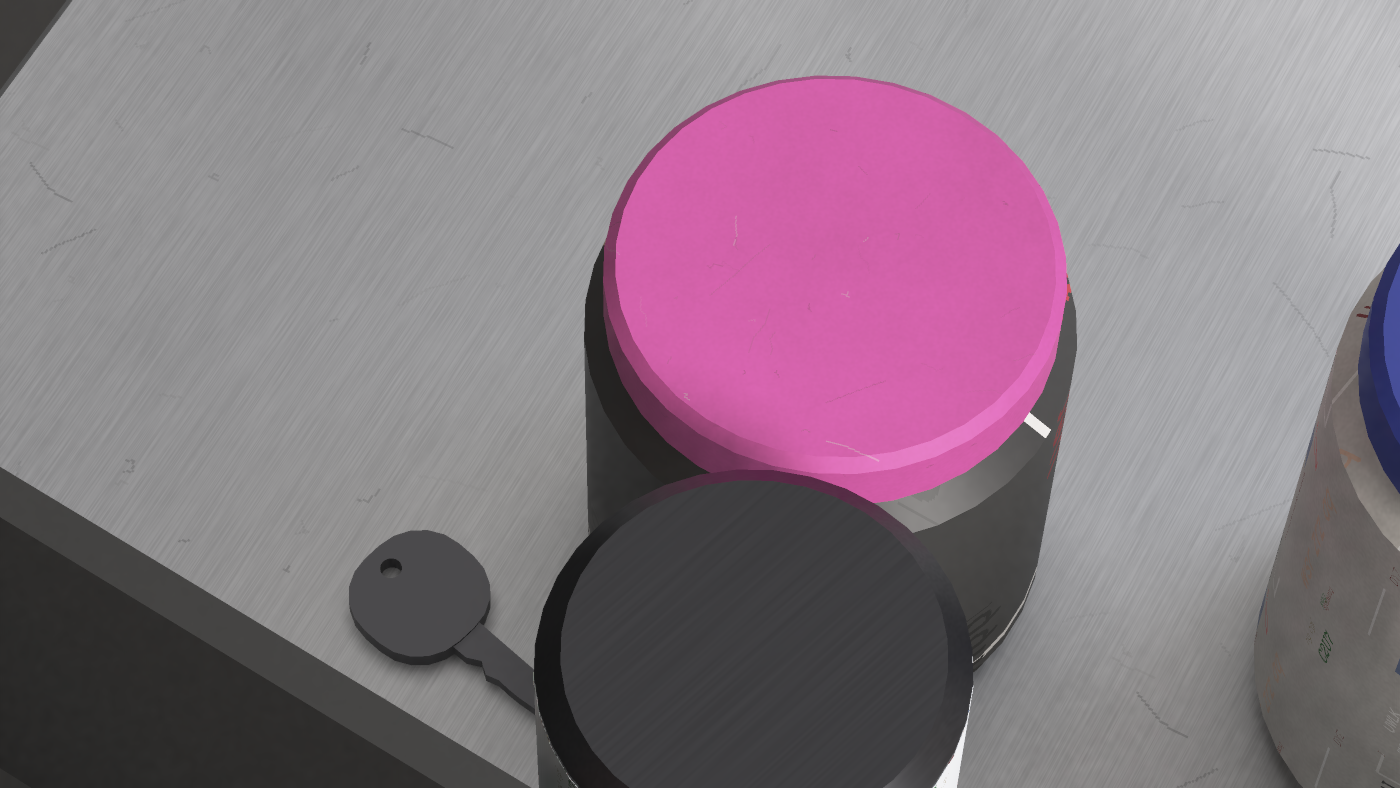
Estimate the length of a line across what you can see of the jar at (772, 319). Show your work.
Actual size ≈ 8.2 cm
Endpoints: (597, 257), (1063, 422)
Size in the image = √((1063 − 597)² + (422 − 257)²) = 494 px
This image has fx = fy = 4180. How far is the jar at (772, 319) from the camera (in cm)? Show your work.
Distance from the camera = focal length × actual size ÷ size in the image = 4180 × 8.2 ÷ 494 = 69.4 cm
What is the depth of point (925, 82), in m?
0.819
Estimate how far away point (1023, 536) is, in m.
0.719
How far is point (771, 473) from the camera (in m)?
0.641
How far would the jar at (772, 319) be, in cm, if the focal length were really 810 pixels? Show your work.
Distance from the camera = focal length × actual size ÷ size in the image = 810 × 8.2 ÷ 494 = 13.4 cm
